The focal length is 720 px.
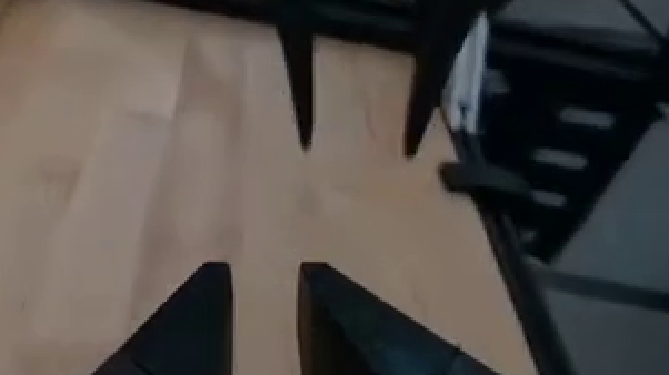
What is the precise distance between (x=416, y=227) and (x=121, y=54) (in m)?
0.251

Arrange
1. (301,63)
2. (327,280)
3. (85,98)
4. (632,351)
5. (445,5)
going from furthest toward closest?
(632,351) > (85,98) > (301,63) > (445,5) > (327,280)

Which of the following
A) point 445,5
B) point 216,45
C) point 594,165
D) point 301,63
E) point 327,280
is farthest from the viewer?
point 594,165

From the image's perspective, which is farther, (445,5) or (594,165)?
(594,165)

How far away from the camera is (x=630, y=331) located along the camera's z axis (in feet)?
6.494

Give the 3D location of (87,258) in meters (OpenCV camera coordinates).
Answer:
(-0.126, 0.036, 0.352)

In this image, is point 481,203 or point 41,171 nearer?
point 41,171

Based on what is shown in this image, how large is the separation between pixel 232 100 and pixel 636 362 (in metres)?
1.655

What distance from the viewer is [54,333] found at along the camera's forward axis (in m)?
0.310

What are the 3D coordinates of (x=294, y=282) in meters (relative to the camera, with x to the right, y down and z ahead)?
(-0.023, 0.051, 0.387)

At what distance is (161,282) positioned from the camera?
35.6 centimetres

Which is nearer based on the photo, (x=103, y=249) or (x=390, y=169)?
(x=103, y=249)

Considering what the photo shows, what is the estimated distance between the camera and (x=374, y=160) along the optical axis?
0.505 meters

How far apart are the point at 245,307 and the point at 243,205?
0.262 feet

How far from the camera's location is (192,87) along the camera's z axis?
0.514 m

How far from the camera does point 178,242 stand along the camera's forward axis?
0.383 metres

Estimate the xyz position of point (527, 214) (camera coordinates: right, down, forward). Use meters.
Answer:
(0.125, 0.018, 0.509)

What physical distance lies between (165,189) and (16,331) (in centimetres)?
13.3

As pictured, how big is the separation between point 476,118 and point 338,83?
110 mm

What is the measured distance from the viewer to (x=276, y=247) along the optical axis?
15.95 inches

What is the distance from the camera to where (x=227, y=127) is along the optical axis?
48.4cm

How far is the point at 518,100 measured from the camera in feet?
2.277

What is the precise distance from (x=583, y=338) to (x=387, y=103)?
1.497 metres
